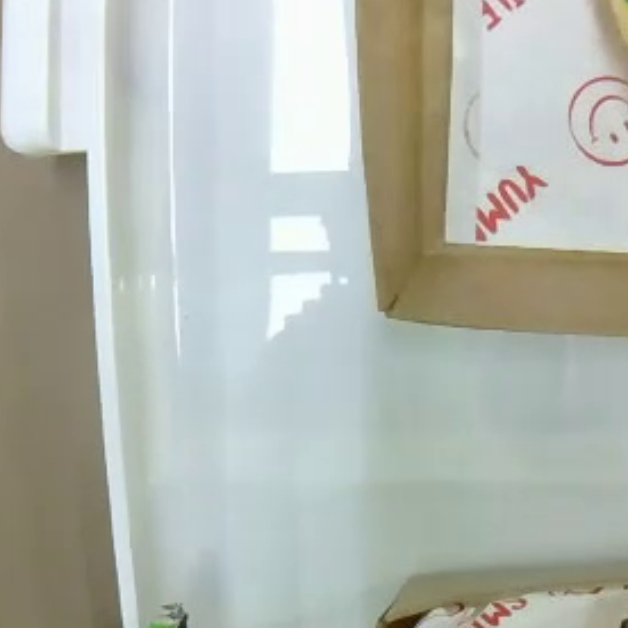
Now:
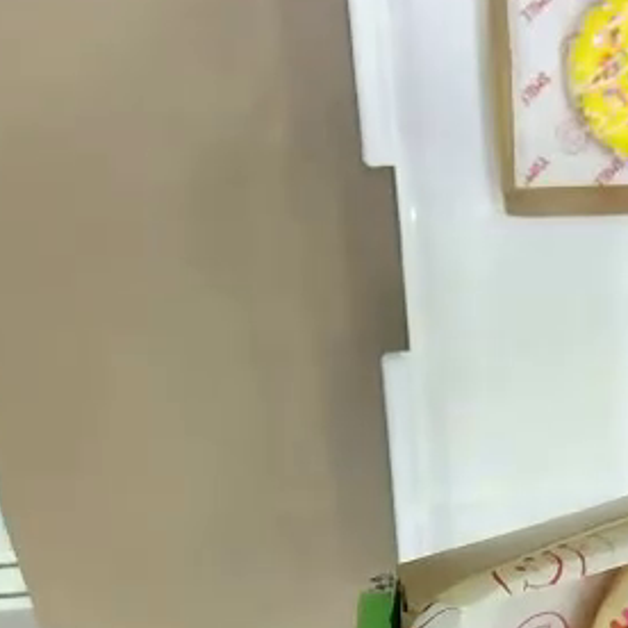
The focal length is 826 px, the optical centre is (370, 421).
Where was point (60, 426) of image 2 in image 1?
out of view
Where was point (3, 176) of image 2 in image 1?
out of view
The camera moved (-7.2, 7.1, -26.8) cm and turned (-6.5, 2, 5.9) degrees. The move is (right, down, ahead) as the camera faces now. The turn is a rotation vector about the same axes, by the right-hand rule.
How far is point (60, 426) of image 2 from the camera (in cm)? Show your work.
Same point in image 1: out of view, so can't triangulate
Depth by eye ≈ 45.4 cm
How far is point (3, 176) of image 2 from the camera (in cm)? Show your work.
Same point in image 1: out of view, so can't triangulate
Depth by eye ≈ 39.9 cm
